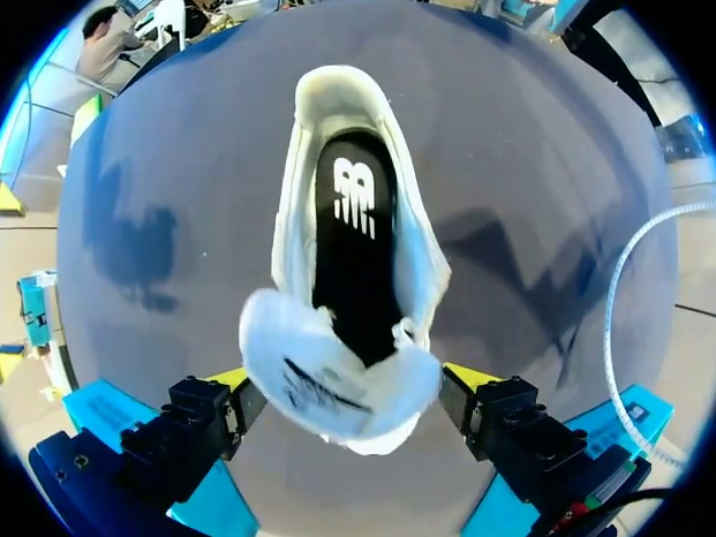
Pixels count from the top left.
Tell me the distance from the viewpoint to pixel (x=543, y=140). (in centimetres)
19.3

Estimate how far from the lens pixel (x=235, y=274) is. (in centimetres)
22.1

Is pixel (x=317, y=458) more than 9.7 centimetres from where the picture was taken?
Yep.

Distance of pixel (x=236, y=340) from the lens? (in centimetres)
22.5

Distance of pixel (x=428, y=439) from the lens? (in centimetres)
21.7

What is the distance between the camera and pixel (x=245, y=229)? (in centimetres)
21.9

